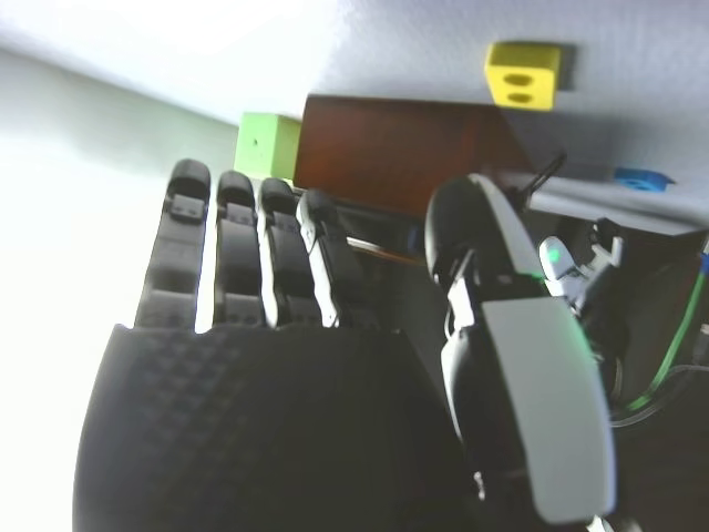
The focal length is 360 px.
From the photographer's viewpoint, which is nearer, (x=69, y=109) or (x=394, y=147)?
(x=394, y=147)

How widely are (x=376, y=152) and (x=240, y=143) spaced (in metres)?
0.197

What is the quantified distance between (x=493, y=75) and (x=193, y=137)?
386 mm

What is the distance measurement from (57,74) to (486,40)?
0.396 m

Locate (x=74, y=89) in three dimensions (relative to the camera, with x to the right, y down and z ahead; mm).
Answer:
(-276, -193, 326)

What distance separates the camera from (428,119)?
20.2 centimetres

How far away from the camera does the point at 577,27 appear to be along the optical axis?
107 millimetres

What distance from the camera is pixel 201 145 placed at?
423mm

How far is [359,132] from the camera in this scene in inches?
8.67

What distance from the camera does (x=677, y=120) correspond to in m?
0.150

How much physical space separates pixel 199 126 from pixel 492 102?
0.359m

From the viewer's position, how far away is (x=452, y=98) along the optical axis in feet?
0.628

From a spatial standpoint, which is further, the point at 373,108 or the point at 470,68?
the point at 373,108

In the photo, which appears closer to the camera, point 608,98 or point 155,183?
point 608,98

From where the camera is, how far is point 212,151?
0.433 meters

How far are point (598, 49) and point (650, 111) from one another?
58 millimetres

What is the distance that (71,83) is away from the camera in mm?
322

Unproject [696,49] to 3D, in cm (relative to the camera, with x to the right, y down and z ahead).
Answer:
(10.6, -7.4, 10.1)

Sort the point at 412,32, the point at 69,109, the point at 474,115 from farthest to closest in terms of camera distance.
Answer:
the point at 69,109
the point at 474,115
the point at 412,32

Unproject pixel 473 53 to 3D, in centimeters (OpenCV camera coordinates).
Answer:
(4.8, -9.5, 14.0)

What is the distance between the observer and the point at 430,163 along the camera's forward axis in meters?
0.200

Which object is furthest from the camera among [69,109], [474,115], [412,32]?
[69,109]

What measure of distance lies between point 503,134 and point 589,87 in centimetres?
7.3
